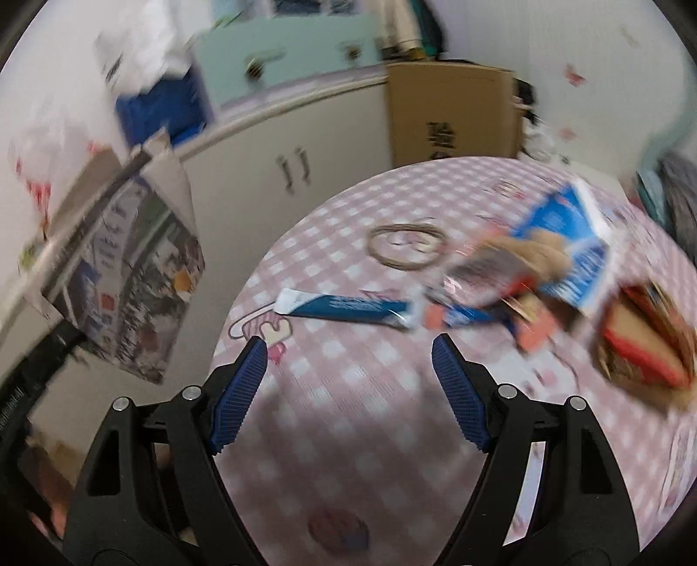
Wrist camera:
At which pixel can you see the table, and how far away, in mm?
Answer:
[349, 392], 144 millimetres
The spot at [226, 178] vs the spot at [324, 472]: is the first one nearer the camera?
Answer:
No
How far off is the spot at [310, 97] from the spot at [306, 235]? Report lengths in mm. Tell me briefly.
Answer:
It's about 631 millimetres.
